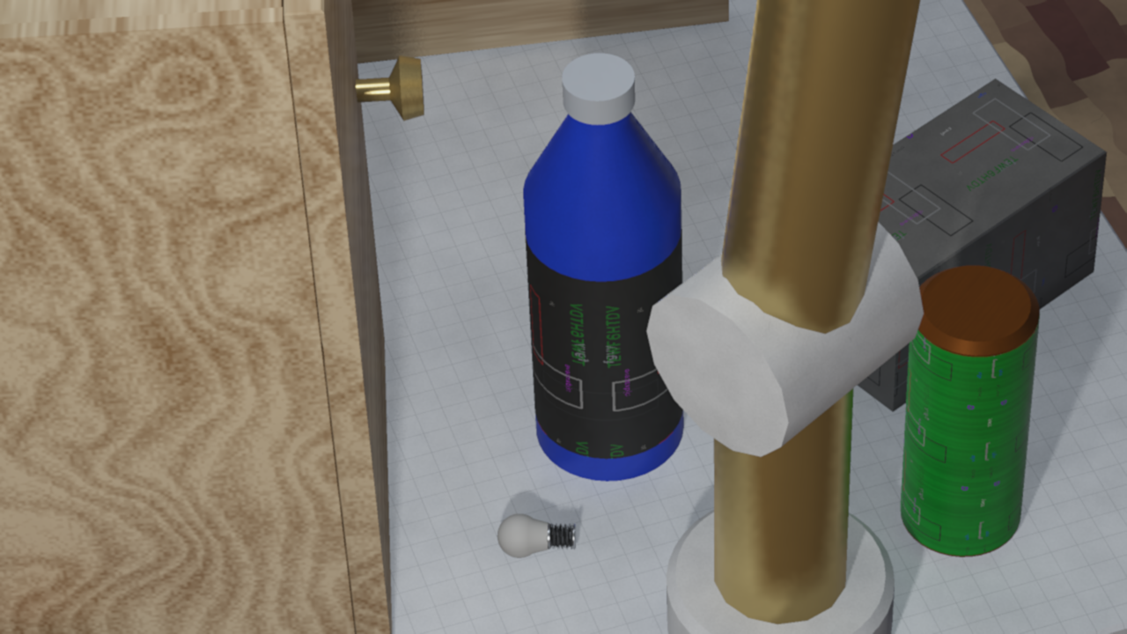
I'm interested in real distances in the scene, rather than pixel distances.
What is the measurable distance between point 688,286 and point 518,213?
1.165 ft

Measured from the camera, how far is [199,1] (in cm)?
121.0

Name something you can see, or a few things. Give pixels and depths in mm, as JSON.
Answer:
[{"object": "bulb", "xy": [533, 535], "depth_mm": 1490}]

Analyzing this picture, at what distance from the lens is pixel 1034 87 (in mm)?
3105

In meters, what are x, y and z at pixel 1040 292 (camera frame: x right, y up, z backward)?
(0.222, 0.011, -1.590)

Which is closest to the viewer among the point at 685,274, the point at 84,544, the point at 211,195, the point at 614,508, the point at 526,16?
the point at 211,195

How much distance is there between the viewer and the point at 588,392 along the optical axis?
1.493 metres

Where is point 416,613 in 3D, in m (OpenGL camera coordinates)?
(-0.064, -0.129, -1.482)

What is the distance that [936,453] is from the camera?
4.751ft

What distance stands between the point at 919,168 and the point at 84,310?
0.437 m

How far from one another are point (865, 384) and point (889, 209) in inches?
3.29

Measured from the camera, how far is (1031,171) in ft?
5.094

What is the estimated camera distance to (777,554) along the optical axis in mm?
1394

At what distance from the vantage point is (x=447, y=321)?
160.7cm

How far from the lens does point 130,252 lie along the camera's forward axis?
127.4cm

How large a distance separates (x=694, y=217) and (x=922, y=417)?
245 mm

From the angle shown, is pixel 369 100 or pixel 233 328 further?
pixel 369 100
